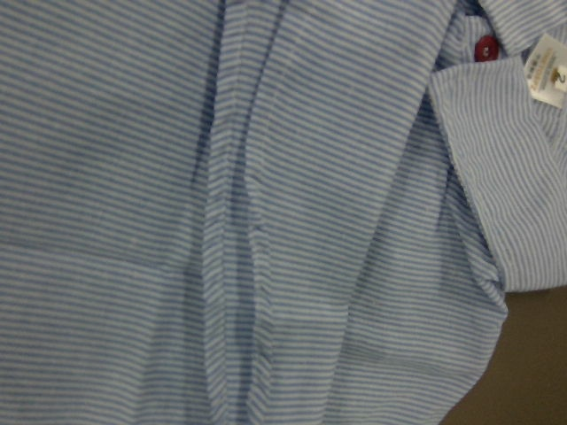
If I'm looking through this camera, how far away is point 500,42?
about 6.5 in
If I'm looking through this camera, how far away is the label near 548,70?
about 6.9 in
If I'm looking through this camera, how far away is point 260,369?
about 5.9 in
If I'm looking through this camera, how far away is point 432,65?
about 6.2 in
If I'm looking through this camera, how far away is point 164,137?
about 5.6 in
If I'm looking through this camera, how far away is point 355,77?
about 5.9 in
